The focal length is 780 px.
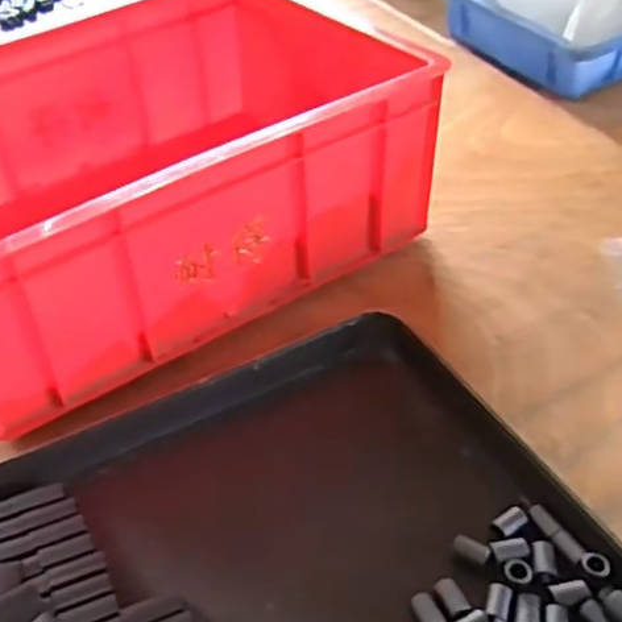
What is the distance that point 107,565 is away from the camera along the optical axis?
43.0 cm

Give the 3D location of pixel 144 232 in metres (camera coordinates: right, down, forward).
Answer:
(-0.106, -0.050, 0.494)

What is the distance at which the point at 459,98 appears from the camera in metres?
0.850

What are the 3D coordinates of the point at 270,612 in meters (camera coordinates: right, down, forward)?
(-0.022, 0.167, 0.420)

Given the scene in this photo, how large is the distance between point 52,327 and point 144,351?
0.078 metres

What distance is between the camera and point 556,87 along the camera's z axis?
85.4cm

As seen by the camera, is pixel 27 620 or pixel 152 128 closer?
pixel 27 620

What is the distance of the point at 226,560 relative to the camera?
0.442 m

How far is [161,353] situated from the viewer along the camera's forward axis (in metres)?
0.555

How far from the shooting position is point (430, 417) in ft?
1.691

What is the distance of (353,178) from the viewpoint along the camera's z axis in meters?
0.584

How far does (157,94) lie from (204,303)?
280 millimetres

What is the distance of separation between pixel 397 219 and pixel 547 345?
0.153 m

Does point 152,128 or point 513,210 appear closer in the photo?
point 513,210

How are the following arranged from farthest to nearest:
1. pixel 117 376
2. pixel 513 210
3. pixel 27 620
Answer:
1. pixel 513 210
2. pixel 117 376
3. pixel 27 620

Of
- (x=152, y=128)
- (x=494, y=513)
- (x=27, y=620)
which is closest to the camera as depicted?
(x=27, y=620)

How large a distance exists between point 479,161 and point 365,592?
1.461 feet

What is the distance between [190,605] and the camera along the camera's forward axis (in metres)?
0.414

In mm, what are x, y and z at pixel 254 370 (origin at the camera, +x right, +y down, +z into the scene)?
(-39, 42, 538)

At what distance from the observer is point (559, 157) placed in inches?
28.87

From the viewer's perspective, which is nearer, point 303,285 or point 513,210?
point 303,285

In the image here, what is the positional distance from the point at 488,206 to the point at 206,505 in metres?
0.369

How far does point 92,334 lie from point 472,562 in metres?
0.278
